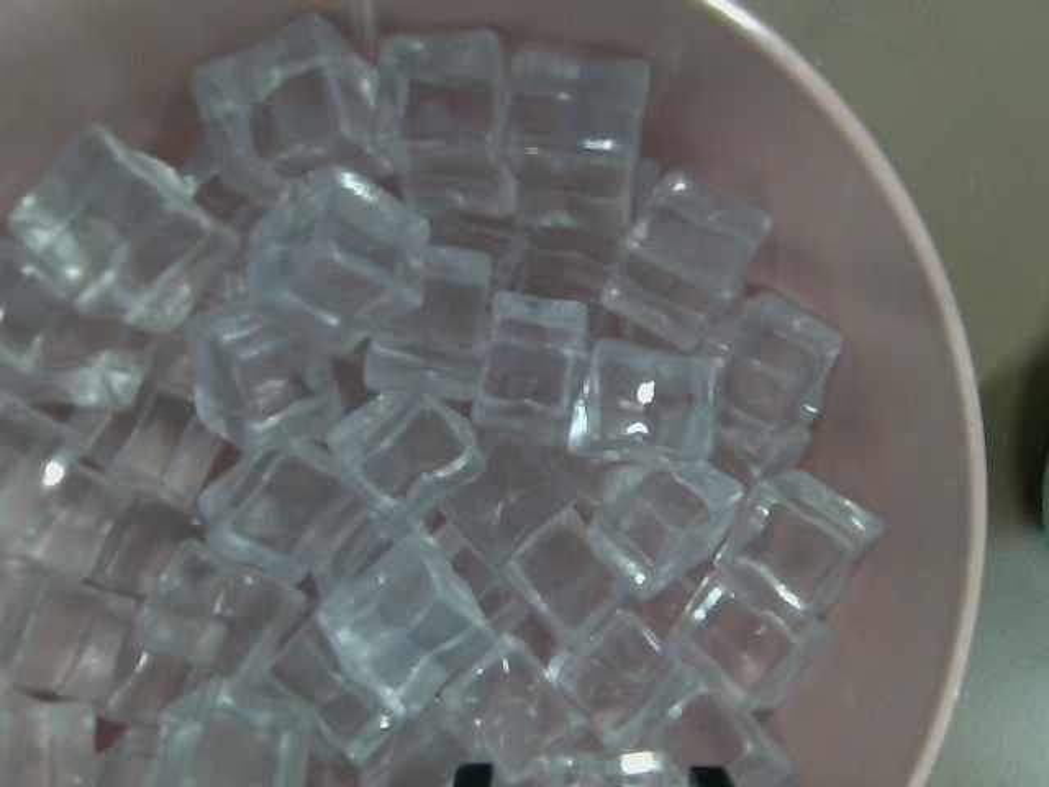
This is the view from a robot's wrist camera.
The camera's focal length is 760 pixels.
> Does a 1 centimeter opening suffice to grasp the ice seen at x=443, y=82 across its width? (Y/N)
N
